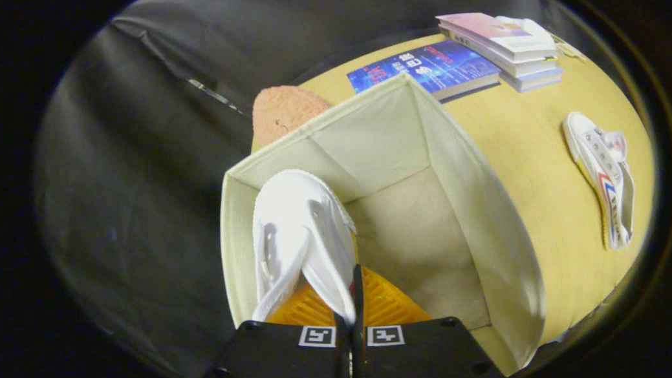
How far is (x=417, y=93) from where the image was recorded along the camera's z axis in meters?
0.138

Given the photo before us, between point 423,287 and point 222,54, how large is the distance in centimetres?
73.7

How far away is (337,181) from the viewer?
243 millimetres

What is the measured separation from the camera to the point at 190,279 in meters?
0.329

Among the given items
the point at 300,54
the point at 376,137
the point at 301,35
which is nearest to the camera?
the point at 376,137

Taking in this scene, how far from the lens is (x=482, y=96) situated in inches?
10.42

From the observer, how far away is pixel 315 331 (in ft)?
0.215

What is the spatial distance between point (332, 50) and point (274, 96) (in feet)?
1.143

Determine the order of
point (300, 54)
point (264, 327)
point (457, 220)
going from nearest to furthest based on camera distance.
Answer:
point (264, 327)
point (457, 220)
point (300, 54)

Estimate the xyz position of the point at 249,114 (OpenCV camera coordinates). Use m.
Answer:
(-0.295, -0.284, 0.631)

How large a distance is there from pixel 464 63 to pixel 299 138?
1.117 feet

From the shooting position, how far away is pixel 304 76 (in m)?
0.560

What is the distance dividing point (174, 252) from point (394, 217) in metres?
0.429

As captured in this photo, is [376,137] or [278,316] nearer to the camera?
[278,316]

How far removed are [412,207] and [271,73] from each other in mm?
577

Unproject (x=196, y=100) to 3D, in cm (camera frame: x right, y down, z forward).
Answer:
(-40.4, -28.7, 46.0)

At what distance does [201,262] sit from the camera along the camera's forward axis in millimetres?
372

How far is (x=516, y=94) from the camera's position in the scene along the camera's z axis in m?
0.231

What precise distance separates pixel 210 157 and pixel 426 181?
512mm

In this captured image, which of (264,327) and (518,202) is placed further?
(518,202)

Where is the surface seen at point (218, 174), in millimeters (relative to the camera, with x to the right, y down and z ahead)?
(-309, -44, 498)

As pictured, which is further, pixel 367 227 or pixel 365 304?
pixel 367 227

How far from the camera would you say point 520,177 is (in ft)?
0.652
